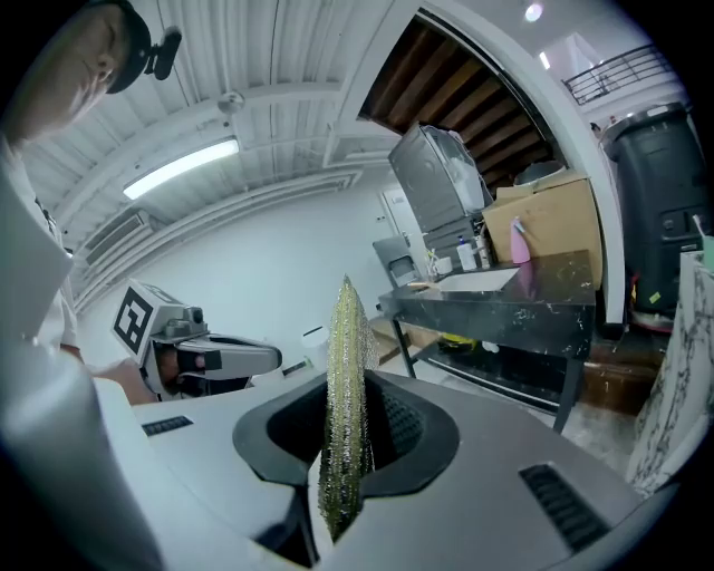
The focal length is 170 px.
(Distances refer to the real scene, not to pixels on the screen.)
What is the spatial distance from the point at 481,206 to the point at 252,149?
7.417 feet

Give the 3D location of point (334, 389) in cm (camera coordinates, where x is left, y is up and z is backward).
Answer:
(1.0, -5.0, -7.3)

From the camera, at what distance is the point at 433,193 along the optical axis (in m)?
1.187

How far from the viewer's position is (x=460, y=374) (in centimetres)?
77.5

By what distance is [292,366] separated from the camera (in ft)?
7.650

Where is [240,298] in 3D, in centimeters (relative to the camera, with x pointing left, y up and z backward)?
(164.6, -17.9, -216.4)

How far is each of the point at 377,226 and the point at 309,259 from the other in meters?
1.346

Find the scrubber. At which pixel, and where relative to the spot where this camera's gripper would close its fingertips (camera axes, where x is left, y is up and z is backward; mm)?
(346, 400), offset (-3, 0, 38)

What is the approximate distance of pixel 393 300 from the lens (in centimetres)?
94.8

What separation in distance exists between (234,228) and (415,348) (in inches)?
118.35

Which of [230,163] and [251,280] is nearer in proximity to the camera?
[230,163]

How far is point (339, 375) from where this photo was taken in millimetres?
77

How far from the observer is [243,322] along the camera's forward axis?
84.93 inches

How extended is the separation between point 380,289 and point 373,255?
590mm

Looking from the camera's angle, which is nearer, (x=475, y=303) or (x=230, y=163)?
(x=475, y=303)

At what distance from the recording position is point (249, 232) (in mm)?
2247

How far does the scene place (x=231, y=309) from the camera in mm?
2112
